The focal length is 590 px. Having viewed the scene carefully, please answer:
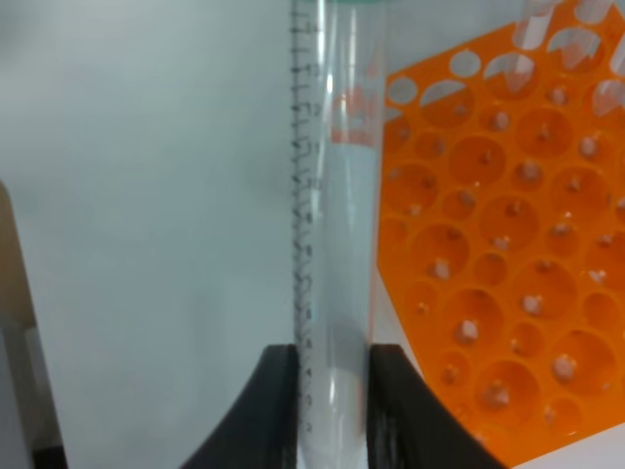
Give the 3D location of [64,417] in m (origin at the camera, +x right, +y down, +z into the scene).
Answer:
(-0.146, 0.107, 0.354)

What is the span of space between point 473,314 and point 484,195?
0.06 meters

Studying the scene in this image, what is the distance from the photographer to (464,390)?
288 mm

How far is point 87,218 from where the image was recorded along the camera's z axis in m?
0.38

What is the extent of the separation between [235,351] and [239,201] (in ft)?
0.30

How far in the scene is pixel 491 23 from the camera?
0.33 m

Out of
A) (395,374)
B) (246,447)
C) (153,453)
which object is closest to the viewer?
(246,447)

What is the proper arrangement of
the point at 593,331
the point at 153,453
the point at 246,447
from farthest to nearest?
the point at 153,453 > the point at 593,331 > the point at 246,447

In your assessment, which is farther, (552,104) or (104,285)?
(104,285)

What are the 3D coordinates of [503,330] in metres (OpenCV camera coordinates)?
(0.095, 0.045, 0.290)

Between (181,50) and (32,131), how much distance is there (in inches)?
4.33

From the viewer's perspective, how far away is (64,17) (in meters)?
0.39

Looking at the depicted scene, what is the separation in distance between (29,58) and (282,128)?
0.578ft

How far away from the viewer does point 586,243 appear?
29.7 cm

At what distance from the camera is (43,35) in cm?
39.1

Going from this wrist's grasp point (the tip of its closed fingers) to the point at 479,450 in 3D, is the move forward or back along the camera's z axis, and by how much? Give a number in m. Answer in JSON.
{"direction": "back", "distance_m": 0.039}

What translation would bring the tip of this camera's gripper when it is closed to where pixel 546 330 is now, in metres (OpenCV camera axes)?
(0.110, 0.014, 0.168)

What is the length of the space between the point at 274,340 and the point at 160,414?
3.12 inches

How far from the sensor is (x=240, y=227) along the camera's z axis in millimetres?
364

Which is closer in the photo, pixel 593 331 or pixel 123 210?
pixel 593 331

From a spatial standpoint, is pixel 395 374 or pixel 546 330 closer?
pixel 395 374

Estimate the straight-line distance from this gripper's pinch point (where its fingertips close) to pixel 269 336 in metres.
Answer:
0.23

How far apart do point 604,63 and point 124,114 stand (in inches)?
11.02

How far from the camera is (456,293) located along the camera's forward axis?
0.30 meters

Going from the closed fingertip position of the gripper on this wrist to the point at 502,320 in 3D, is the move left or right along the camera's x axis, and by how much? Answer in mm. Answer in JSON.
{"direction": "right", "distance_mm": 90}

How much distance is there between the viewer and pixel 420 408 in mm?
91

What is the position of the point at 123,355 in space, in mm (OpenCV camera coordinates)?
(-113, 71, 358)
